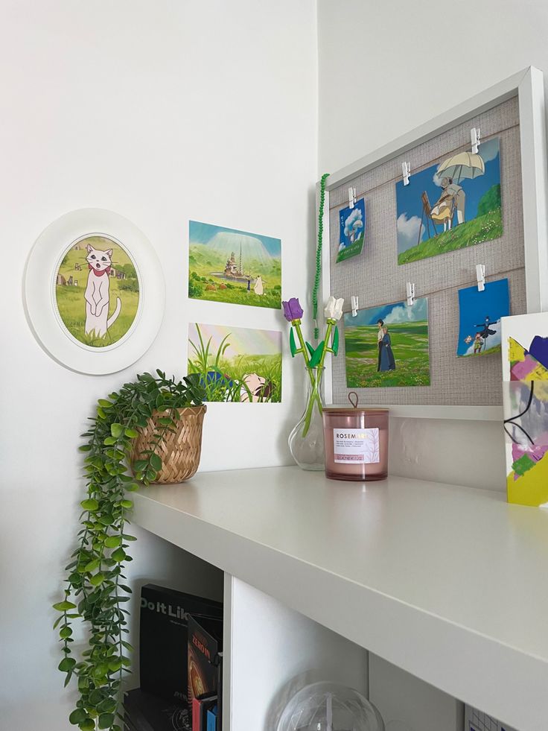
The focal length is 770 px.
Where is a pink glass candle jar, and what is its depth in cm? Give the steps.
Position in the image: (355, 442)
Edges: (348, 394), (362, 481)
Span in the image = sqrt((362 - 348)^2 + (481 - 394)^2) = 88 px
Real span ≈ 10.7 cm
Distance from the camera = focal length * real span / span in the image = 770 * 10.7 / 88 = 93.6 cm
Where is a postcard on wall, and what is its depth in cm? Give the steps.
Position in the image: (450, 204)
Edges: (397, 252), (499, 161)
Span in the image = sqrt((499 - 397)^2 + (252 - 161)^2) = 137 px
Real span ≈ 16.4 cm
Distance from the camera = focal length * real span / span in the image = 770 * 16.4 / 137 = 92.2 cm
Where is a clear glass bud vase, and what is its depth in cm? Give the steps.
Position in the image: (310, 425)
Edges: (305, 469), (316, 368)
Span in the image = sqrt((316 - 305)^2 + (469 - 368)^2) = 102 px
Real span ≈ 14.0 cm
Distance from the camera = focal length * real span / span in the image = 770 * 14.0 / 102 = 105.7 cm
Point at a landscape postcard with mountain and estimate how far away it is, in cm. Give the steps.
Position in the image: (234, 266)
Edges: (188, 247), (281, 285)
Span in the image = sqrt((281 - 188)^2 + (285 - 247)^2) = 100 px
Real span ≈ 14.1 cm
Distance from the camera = focal length * real span / span in the image = 770 * 14.1 / 100 = 108.6 cm
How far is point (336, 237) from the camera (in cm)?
112.2
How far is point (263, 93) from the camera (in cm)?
115.2
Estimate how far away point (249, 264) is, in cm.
111.2
